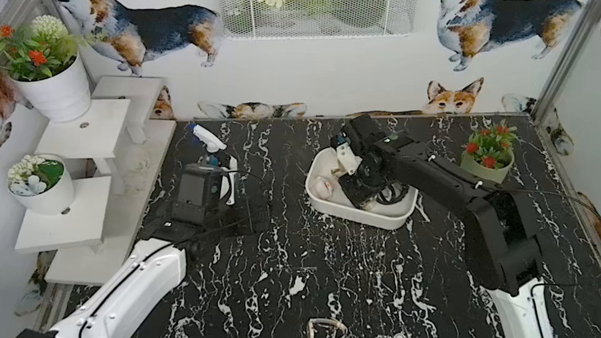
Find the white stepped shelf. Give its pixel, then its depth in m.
(82, 241), 0.828 m
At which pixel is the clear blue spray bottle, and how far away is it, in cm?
(200, 134), 96.9 cm
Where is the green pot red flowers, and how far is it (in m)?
(488, 154), 1.009 m
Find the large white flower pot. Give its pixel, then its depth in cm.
(40, 57), 81.9 cm
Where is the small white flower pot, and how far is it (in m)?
(43, 184), 0.808 m
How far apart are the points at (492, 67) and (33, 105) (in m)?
1.053
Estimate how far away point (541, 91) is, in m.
1.226
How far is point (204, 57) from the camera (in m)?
1.129
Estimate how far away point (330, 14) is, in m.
0.968
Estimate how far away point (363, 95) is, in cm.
123.4
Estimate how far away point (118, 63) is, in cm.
113.1
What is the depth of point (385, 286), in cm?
93.4
